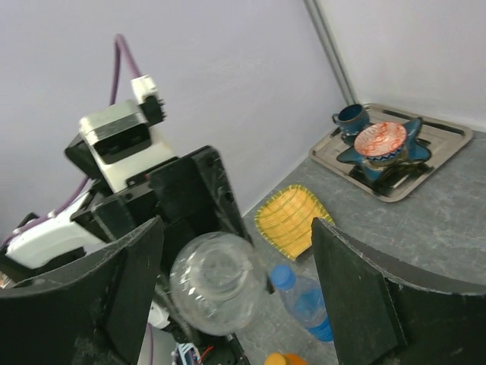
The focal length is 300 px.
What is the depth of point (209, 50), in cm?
75.1
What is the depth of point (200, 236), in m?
0.20
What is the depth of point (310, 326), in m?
0.46
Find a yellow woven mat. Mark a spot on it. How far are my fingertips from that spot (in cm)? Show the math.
Where the fingertips would meet: at (237, 224), depth ≈ 14.9 cm
Yellow woven mat: at (292, 217), depth ≈ 77.5 cm
Ahead = object depth - fingertip depth = 77.5 - 14.9 = 62.6 cm
Right of the fingertips ≈ 13.5 cm
Down from the fingertips ≈ 6.7 cm
Distance = sqrt(ahead^2 + right^2 + down^2) = sqrt(62.6^2 + 13.5^2 + 6.7^2) = 64.4 cm
